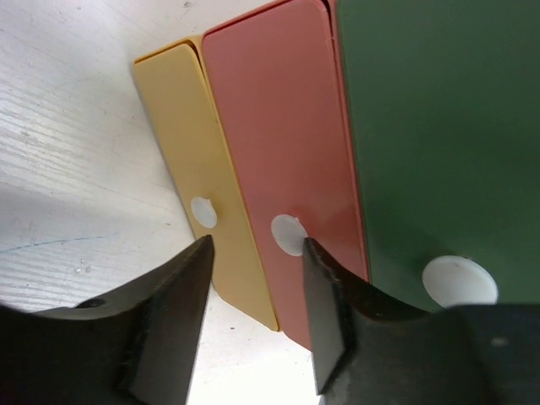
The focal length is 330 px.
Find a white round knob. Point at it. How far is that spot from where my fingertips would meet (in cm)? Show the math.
Where the fingertips would meet: at (256, 244), depth: about 14.9 cm
White round knob: at (454, 280), depth: about 10.4 cm
Ahead = object depth - fingertip depth = 10.4 - 14.9 = -4.5 cm
Right of the fingertips: about 6.4 cm
Down from the fingertips: about 0.7 cm
Straight-line distance = sqrt(ahead^2 + right^2 + down^2) = sqrt((-4.5)^2 + 6.4^2 + 0.7^2) = 7.9 cm
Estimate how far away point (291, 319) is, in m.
0.209
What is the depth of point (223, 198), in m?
0.195
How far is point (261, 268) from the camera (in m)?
0.204
